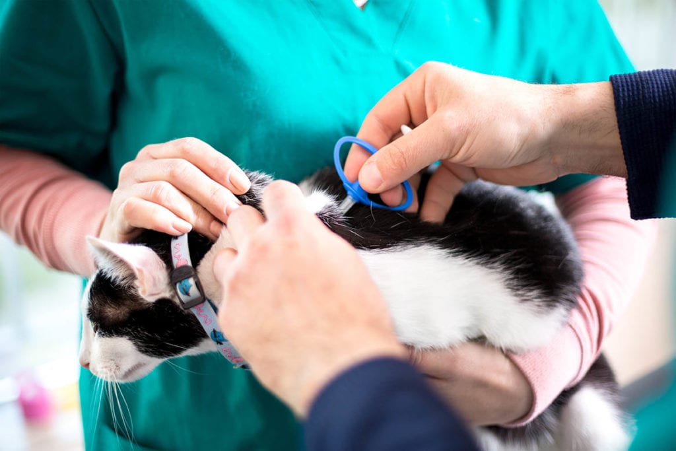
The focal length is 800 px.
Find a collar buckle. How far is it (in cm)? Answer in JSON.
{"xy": [187, 286], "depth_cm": 52.6}
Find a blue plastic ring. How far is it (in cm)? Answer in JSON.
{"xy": [356, 185], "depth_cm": 57.1}
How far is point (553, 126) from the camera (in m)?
0.564
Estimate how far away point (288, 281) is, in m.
0.424
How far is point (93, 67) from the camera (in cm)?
57.5
